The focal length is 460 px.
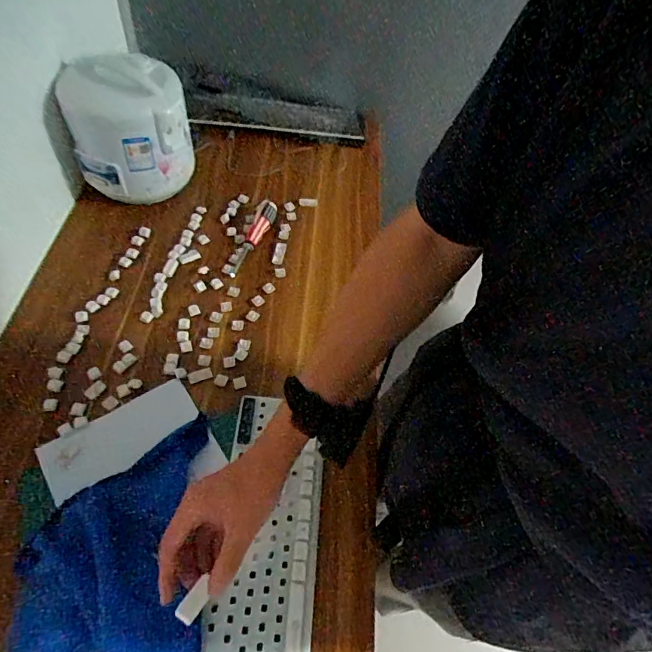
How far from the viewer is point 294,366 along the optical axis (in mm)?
744

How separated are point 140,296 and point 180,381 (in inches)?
7.65

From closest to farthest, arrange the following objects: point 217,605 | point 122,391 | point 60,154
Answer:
point 217,605 < point 122,391 < point 60,154

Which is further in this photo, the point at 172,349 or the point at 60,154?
the point at 60,154

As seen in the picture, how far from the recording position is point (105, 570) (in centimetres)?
54.8

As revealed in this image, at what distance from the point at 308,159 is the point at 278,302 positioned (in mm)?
411

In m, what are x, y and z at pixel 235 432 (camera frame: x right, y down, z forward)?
(-0.130, 0.154, 0.667)

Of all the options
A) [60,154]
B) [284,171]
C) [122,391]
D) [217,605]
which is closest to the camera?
[217,605]

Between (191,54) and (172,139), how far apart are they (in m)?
0.223

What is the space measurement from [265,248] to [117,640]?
0.633 m

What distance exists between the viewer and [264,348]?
2.498 ft

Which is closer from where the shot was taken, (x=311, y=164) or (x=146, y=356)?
(x=146, y=356)

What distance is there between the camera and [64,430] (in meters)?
0.665

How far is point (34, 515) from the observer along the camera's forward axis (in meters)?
0.560

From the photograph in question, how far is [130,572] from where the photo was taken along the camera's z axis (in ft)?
1.821

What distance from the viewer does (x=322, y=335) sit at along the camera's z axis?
0.769 meters

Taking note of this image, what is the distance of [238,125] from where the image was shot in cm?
105.5

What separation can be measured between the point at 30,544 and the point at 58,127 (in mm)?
701

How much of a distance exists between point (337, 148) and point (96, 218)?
54.0 cm

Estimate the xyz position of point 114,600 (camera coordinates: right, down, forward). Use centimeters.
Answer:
(-24.5, 31.8, 53.3)

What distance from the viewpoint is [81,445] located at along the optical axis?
666 mm

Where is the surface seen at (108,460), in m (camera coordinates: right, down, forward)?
(-0.318, 0.196, 0.672)
